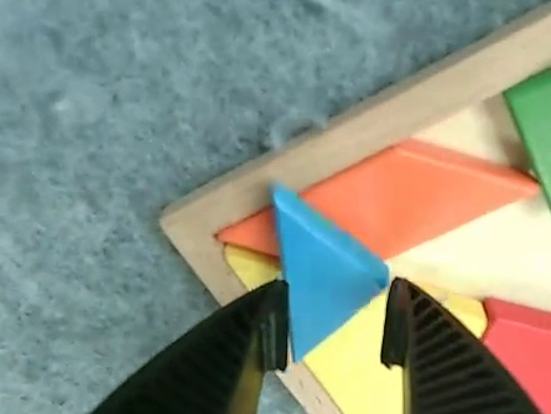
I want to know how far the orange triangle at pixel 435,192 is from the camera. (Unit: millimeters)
124 millimeters
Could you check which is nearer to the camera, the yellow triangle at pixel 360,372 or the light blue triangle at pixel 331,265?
The light blue triangle
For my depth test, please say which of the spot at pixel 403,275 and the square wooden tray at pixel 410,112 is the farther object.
The spot at pixel 403,275
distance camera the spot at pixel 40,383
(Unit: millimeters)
176 millimeters
